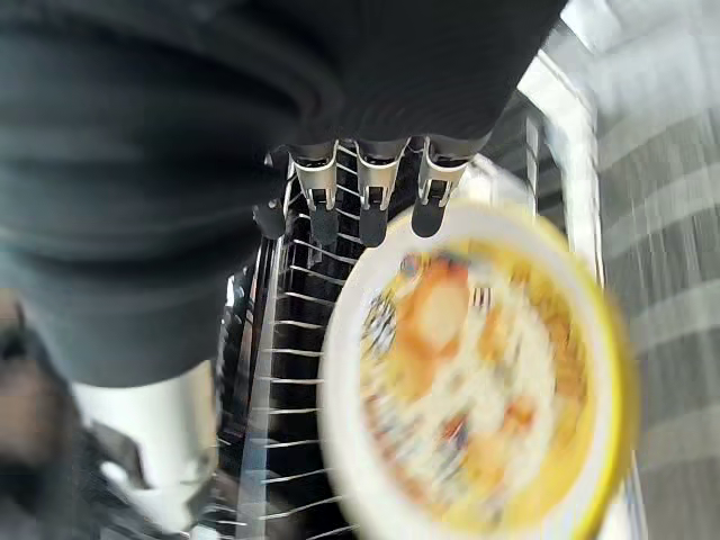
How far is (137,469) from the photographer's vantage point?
0.264ft

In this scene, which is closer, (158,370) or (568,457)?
(158,370)

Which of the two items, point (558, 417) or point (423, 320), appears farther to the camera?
point (423, 320)

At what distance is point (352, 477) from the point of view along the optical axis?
219mm

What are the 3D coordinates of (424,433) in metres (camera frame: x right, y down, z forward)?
(0.048, 0.085, 0.207)

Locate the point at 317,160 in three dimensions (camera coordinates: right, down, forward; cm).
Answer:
(-0.8, -4.2, 11.6)

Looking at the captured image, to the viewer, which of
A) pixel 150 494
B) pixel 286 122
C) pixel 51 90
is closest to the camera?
pixel 51 90

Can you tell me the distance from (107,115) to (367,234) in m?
0.124

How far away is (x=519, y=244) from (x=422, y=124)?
123 mm

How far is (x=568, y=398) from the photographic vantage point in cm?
15.6

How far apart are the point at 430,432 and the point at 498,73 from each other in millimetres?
186

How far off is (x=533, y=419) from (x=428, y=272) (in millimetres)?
94

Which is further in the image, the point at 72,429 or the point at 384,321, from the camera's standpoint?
the point at 384,321

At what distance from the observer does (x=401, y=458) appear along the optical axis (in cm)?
21.3

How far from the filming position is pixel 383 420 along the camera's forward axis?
223mm

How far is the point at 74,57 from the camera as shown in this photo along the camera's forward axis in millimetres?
37

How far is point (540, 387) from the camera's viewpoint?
0.551ft

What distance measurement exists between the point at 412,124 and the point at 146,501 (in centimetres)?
10.9

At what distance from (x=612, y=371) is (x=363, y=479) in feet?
0.481

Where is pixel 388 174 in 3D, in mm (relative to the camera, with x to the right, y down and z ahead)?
(17, -41, 131)

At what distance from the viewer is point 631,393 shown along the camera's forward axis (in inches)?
5.43

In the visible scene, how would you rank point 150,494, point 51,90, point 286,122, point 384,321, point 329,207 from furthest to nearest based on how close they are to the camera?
point 384,321 → point 329,207 → point 150,494 → point 286,122 → point 51,90

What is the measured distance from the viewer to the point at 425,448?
0.205 metres
